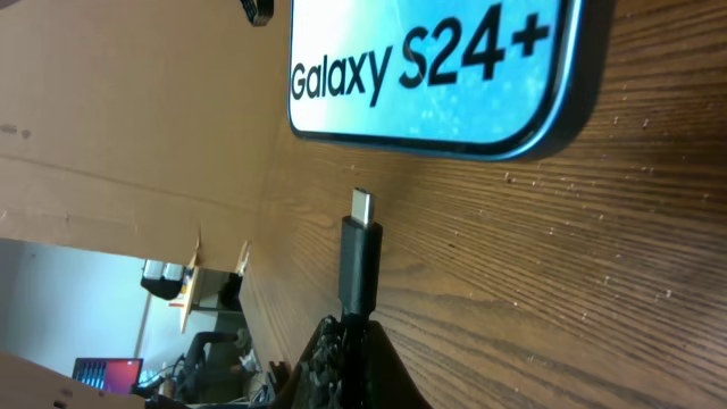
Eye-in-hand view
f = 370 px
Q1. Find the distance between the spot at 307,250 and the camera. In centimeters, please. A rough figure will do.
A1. 50

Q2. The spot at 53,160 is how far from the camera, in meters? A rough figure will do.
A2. 0.68

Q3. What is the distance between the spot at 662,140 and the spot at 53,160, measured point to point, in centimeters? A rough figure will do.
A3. 87

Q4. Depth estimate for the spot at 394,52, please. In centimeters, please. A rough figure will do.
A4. 6

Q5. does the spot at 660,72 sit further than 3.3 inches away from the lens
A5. yes

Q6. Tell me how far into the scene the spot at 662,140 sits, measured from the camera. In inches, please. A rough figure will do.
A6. 6

